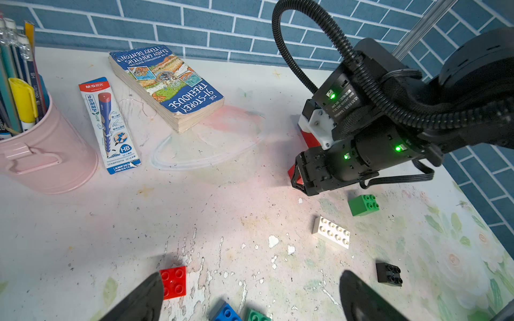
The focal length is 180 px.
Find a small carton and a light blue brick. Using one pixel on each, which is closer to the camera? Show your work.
Small carton: at (120, 157), depth ≈ 29.8 cm
Light blue brick: at (199, 19), depth ≈ 43.3 cm
Compare the depths: 29.8 < 43.3
Closer: small carton
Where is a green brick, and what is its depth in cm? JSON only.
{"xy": [363, 204], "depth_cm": 35.8}
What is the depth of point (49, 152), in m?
0.213
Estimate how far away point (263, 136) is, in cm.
41.7
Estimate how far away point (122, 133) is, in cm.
31.6
